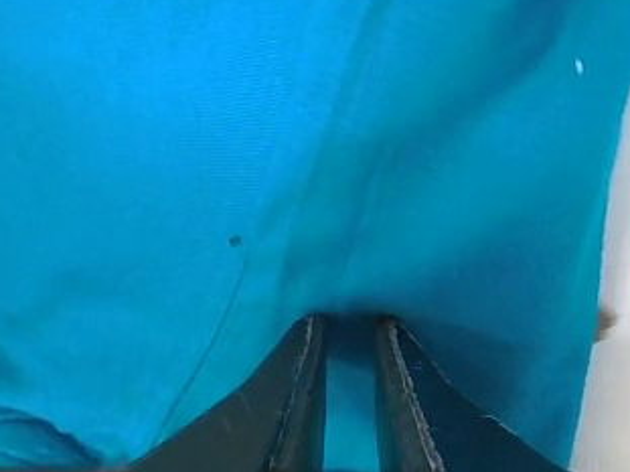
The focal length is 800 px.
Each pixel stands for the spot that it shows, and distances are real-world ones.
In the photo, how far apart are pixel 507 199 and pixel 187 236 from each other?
64 mm

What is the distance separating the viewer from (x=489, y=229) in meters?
0.128

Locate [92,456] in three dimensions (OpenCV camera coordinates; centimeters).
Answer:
(-5.2, 5.2, 18.8)

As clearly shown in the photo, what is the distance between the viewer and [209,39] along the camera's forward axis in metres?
0.142

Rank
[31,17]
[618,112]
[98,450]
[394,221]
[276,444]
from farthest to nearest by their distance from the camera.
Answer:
[98,450] > [31,17] > [394,221] > [618,112] > [276,444]

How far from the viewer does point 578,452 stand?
0.142 meters

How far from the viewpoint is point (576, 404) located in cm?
13.3

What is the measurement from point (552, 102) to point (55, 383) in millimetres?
128

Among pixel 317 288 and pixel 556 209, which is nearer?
pixel 556 209

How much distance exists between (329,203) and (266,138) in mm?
16

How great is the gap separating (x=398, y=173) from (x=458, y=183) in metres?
0.011

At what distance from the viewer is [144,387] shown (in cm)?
17.5

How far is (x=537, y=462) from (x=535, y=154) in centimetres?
5.5

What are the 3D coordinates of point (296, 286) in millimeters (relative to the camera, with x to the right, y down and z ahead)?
(-3, 9, 149)

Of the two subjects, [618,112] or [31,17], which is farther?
[31,17]

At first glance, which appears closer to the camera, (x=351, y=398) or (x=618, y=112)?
(x=618, y=112)

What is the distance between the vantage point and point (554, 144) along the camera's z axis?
11.9 centimetres

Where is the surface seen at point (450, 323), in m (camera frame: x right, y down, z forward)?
(0.024, 0.015, 0.138)

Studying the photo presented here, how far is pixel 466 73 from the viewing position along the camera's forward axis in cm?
12.1

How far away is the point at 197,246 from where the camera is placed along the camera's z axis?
157mm

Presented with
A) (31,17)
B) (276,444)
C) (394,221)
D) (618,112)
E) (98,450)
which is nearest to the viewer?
(276,444)

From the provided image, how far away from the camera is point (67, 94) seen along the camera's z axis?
16.0 cm

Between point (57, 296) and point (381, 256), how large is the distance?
0.078m
